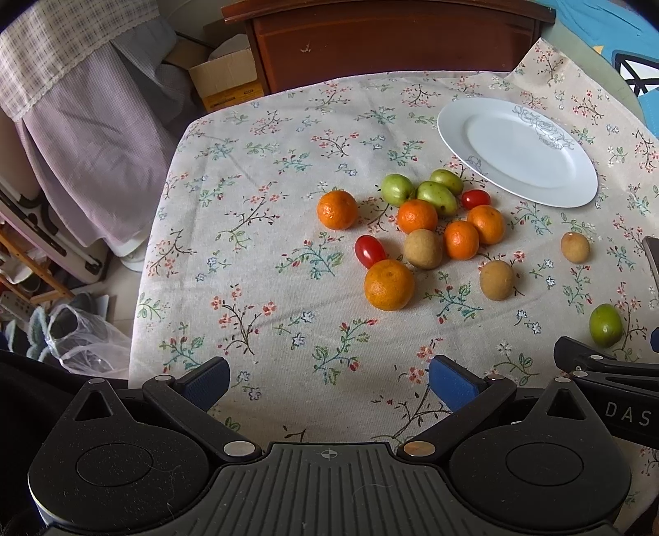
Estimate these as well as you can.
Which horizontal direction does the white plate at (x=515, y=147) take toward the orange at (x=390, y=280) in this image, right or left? left
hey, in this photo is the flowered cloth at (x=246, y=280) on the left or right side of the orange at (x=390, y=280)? left
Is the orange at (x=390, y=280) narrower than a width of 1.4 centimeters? no
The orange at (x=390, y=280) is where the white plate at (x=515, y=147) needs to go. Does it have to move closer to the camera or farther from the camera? closer
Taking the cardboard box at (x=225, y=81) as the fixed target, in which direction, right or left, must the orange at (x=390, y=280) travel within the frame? left
